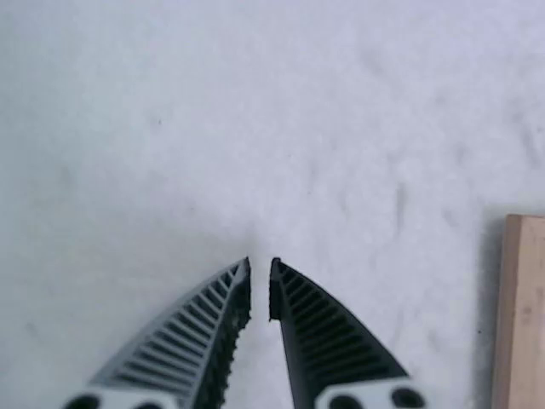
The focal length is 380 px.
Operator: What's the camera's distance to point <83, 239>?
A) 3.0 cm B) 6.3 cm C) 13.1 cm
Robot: C
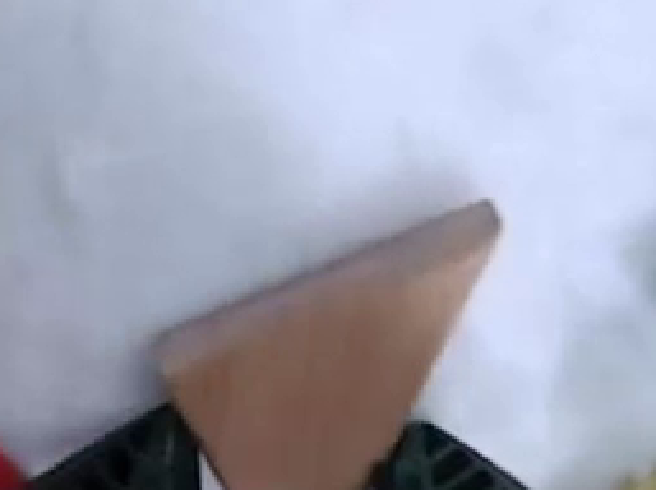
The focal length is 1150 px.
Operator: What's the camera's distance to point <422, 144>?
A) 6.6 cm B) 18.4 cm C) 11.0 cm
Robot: C
